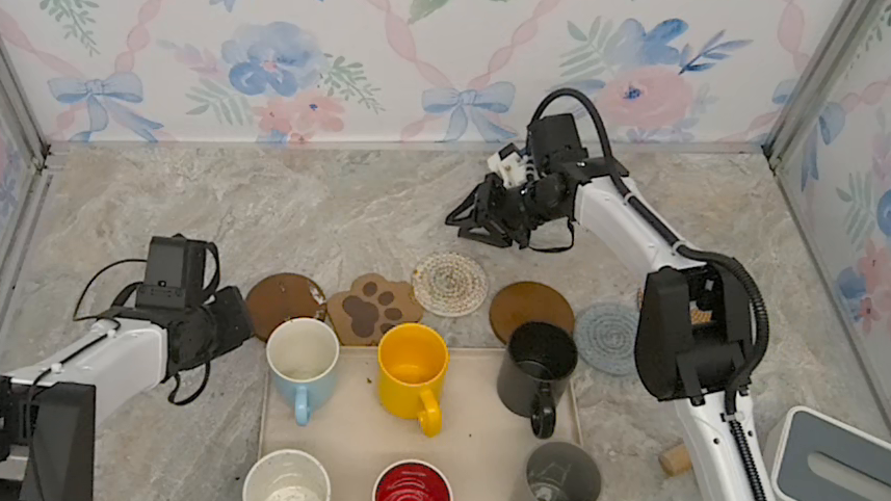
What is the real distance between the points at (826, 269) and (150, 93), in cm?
104.6
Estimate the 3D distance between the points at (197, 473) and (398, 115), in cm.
61.4
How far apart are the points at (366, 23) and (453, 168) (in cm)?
26.6
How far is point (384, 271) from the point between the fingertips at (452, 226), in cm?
12.3
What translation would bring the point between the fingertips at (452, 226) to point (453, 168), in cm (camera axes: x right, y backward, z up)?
1.2, -9.2, 8.9
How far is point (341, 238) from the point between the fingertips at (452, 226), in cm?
16.1
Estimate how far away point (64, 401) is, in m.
0.491
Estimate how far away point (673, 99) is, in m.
1.206
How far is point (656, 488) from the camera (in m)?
0.892
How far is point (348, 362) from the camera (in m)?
0.998
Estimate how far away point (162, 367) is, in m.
0.683
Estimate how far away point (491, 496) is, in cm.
88.4
